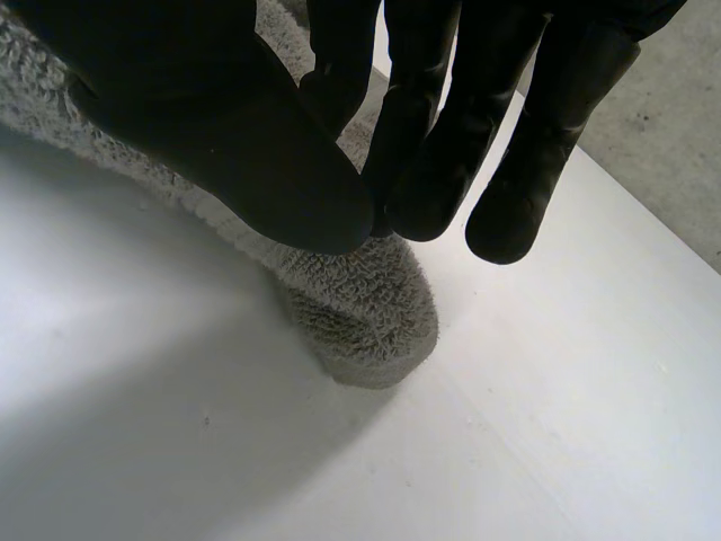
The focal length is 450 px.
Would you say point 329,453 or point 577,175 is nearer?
point 329,453

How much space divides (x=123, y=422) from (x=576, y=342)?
0.796 feet

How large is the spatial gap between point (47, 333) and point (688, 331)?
0.445 metres

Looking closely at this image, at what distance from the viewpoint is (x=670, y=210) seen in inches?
22.88

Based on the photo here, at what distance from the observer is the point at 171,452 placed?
0.406 feet

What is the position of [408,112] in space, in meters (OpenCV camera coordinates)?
(0.016, -0.046, 0.133)

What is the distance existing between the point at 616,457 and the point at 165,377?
213 millimetres

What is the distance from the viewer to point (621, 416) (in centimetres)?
23.8

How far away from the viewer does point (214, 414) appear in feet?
0.442

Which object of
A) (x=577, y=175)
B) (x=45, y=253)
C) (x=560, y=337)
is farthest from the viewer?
(x=577, y=175)

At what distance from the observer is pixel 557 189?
44.1 centimetres

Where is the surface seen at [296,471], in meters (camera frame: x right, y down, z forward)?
(-0.018, 0.063, 0.137)

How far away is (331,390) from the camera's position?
0.518 ft

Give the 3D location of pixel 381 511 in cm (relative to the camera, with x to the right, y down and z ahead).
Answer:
(0.8, 8.0, 14.5)

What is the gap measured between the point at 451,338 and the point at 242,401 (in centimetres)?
10.6

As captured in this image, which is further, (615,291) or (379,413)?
(615,291)

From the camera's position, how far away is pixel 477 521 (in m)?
0.160

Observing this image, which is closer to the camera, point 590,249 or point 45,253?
point 45,253

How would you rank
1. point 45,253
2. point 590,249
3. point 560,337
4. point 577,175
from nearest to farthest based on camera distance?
point 45,253, point 560,337, point 590,249, point 577,175

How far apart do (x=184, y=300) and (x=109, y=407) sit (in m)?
0.041

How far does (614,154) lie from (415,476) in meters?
0.601

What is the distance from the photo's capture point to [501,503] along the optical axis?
0.169 metres

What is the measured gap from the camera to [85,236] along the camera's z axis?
0.484 feet
